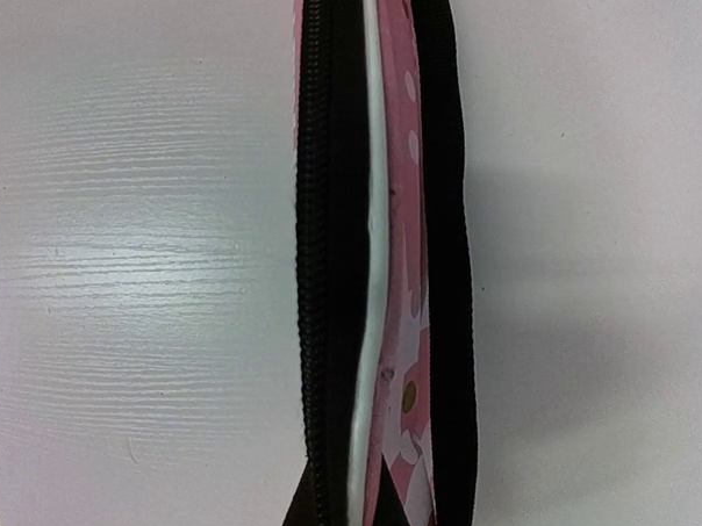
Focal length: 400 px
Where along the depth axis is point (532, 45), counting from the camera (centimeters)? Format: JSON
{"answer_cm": 20.9}
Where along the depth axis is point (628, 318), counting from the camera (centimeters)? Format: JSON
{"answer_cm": 22.6}
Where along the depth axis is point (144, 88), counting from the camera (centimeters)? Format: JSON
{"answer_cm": 18.4}
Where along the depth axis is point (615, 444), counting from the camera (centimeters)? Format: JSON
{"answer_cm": 23.2}
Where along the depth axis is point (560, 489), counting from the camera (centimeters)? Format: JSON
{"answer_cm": 22.7}
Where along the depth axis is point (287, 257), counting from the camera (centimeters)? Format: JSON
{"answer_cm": 19.8}
